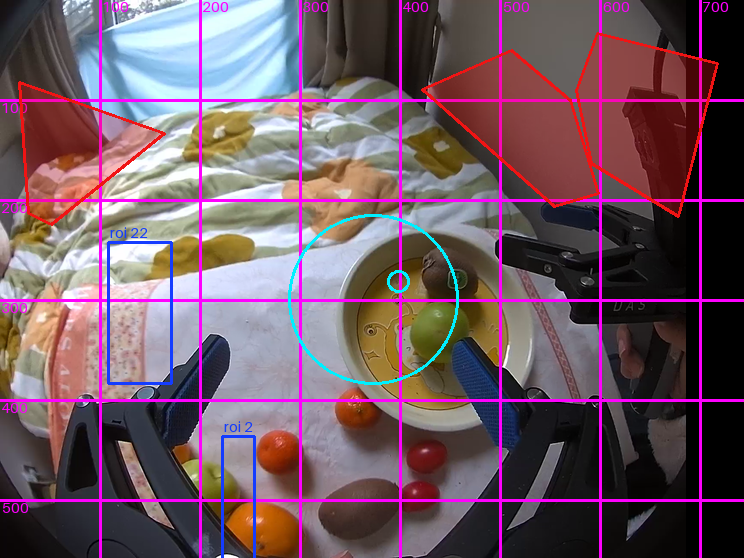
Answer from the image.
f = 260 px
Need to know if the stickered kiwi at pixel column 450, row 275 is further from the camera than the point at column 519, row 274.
no
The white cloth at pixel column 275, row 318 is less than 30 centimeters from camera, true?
yes
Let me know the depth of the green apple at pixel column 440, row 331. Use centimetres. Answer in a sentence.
It's 19.2 centimeters away.
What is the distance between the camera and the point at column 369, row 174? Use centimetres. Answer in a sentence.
I'd say 62.0 centimeters.
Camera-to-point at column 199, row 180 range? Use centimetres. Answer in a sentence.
The camera is 60.4 centimeters from the point at column 199, row 180.
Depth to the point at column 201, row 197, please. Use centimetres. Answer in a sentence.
It's about 59.4 centimeters away.
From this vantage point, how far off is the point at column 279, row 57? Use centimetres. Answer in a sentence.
The point at column 279, row 57 sits about 96.7 centimeters away.
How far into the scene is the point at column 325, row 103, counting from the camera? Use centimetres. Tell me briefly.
Roughly 92.2 centimeters from the viewpoint.
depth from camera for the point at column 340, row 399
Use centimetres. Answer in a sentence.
It's 18.6 centimeters away.
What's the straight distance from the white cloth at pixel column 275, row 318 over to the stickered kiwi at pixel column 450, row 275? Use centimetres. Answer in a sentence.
They're about 17.0 centimeters apart.
